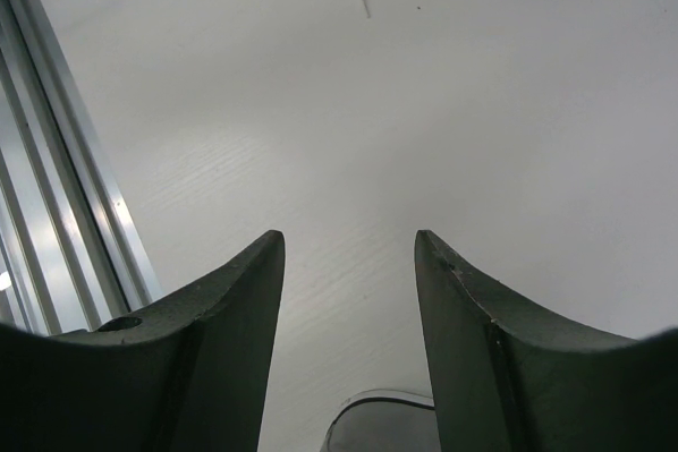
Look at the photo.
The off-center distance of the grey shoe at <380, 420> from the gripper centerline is 0.016 meters to the right.
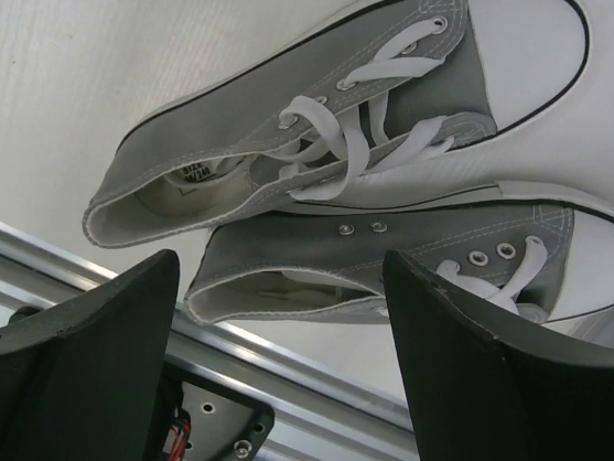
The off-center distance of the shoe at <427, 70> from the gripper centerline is 0.064 meters to the right.
